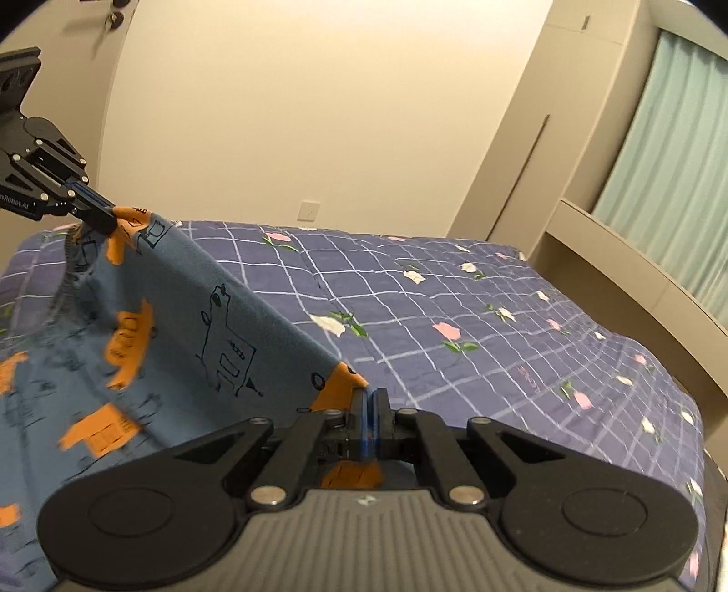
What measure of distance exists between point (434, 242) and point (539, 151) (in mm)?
1126

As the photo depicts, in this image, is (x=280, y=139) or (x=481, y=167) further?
(x=481, y=167)

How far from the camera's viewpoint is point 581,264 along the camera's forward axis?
5.032ft

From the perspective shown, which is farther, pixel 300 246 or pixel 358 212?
pixel 358 212

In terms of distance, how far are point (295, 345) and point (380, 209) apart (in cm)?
159.8

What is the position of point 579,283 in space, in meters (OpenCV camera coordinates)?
(1.135, -0.173, 1.555)

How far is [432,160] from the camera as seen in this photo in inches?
63.06

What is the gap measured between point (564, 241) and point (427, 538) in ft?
5.836

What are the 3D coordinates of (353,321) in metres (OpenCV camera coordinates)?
(-0.019, 0.007, 0.459)

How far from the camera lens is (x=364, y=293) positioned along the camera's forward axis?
0.532 m

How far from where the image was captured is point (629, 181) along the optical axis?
1.449 meters

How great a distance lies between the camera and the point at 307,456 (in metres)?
0.070

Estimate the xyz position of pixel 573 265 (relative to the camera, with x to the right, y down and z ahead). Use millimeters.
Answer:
(1111, -270, 1571)

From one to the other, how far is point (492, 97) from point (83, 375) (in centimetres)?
201.8

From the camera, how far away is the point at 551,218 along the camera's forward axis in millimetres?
1509

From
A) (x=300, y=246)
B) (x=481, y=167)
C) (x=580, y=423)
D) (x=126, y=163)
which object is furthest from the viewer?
(x=481, y=167)

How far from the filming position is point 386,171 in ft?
4.980

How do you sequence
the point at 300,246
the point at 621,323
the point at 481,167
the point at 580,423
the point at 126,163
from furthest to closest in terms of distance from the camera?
1. the point at 481,167
2. the point at 621,323
3. the point at 126,163
4. the point at 300,246
5. the point at 580,423

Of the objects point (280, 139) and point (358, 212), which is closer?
point (280, 139)

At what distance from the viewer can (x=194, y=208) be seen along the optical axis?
1169 millimetres

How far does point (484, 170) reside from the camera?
1771 millimetres

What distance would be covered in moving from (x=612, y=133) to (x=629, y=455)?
6.096 feet

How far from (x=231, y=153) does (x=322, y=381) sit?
127.2cm
